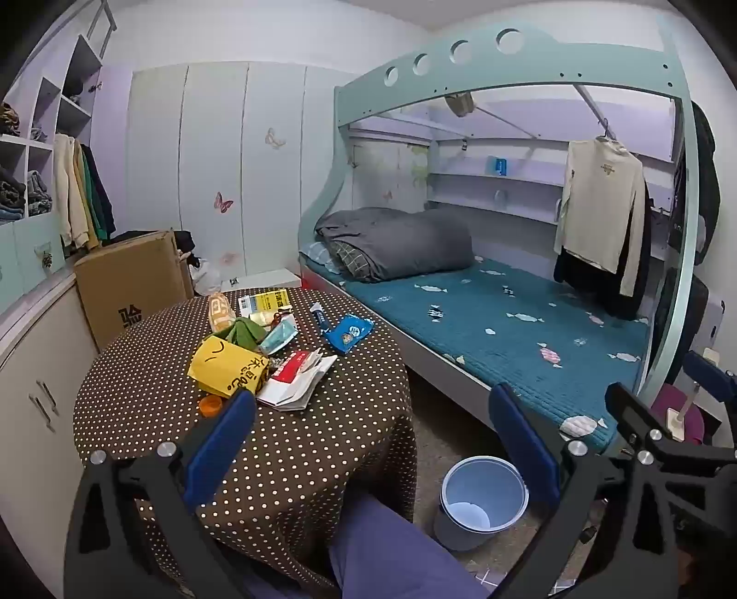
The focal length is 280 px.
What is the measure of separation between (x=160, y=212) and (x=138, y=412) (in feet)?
5.076

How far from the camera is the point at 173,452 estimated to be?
0.062 metres

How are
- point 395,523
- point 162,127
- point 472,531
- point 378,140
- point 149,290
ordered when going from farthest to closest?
point 378,140
point 162,127
point 149,290
point 472,531
point 395,523

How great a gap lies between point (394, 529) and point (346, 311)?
1.298 ft

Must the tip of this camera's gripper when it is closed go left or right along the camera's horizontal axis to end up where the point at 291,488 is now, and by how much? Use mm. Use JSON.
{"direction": "left", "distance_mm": 71}

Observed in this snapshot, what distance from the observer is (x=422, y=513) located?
0.760 metres

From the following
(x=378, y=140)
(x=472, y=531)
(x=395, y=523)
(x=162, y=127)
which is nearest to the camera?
(x=395, y=523)

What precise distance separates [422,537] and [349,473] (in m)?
0.205

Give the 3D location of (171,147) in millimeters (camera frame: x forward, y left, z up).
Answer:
(1151, 1173, 943)

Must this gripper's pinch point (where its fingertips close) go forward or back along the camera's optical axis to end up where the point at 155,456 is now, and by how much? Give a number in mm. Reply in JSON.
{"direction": "back", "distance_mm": 72}

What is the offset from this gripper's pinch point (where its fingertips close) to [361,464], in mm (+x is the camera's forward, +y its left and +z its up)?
(122, 9, -120)

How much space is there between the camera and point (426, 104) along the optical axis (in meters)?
1.963

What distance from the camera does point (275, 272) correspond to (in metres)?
1.796

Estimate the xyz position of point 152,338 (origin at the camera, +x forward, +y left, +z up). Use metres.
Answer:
(0.428, 0.424, -0.059)

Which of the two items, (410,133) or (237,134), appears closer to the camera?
(237,134)

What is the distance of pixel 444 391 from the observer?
3.091ft

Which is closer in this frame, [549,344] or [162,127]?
[549,344]

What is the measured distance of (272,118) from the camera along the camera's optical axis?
1427 millimetres

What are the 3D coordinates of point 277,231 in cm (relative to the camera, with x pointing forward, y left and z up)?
(175.6, 61.4, 51.1)

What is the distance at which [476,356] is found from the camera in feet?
2.889

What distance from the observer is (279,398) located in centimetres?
31.0

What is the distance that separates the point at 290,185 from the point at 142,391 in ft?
5.500

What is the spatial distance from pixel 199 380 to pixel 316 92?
1.966m

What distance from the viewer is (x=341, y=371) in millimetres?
380

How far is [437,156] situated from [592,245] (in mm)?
1615

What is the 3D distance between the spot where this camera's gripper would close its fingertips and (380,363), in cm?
26.7

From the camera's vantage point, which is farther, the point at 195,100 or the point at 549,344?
the point at 195,100
